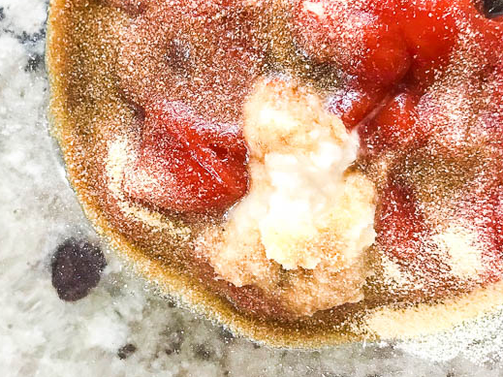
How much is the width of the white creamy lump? approximately 3.2 centimeters
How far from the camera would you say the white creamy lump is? approximately 20.6 centimeters
